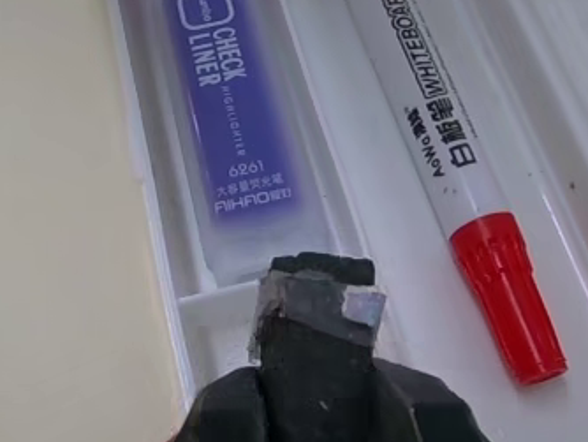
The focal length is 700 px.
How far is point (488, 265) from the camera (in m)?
0.135
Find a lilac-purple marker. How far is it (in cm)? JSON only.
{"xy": [257, 206], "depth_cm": 14.0}
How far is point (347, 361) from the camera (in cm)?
9.4
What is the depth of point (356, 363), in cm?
9.4
